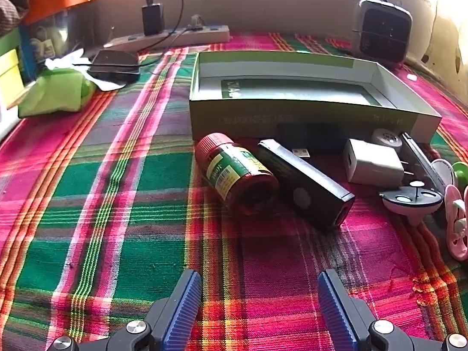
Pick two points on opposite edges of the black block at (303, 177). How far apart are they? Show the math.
Physical size ≈ 2.4 cm
Opposite edges: (288, 200), (312, 165)
Apparent size = √((312 − 288)² + (200 − 165)²) = 42 px
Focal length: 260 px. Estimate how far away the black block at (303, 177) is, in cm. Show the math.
Distance = focal length × physical size / apparent size = 260 × 2.4 / 42 = 14.9 cm
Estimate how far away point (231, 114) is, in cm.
18.6
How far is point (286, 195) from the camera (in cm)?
15.6
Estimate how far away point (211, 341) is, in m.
0.11
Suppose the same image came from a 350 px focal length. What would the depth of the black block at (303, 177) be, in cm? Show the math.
Distance = focal length × physical size / apparent size = 350 × 2.4 / 42 = 20.0 cm
